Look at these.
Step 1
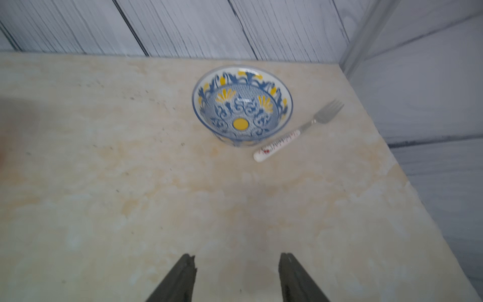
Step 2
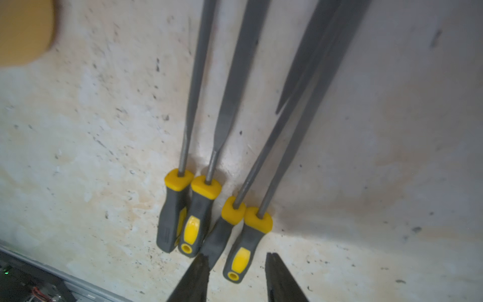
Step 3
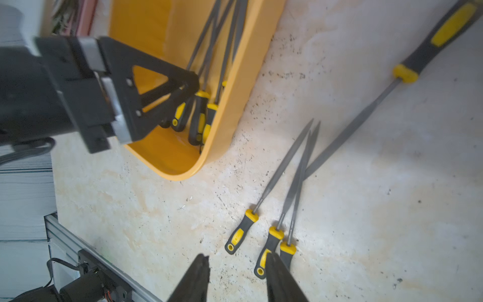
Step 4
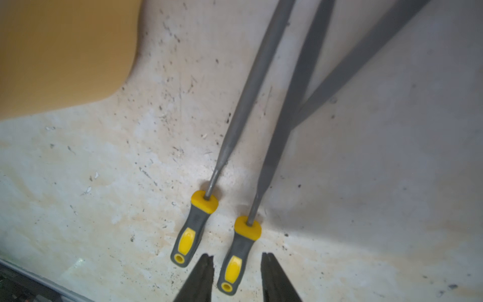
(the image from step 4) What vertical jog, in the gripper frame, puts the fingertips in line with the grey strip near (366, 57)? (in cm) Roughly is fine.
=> up: 9
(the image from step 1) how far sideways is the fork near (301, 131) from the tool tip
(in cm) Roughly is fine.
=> right: 9
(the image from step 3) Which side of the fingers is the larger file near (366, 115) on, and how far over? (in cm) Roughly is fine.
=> right: 11
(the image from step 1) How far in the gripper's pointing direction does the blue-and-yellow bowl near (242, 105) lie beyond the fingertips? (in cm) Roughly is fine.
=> 18
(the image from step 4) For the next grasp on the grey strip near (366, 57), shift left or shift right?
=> right
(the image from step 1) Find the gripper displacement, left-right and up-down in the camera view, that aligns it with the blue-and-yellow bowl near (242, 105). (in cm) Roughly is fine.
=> right: 0, then up: 4
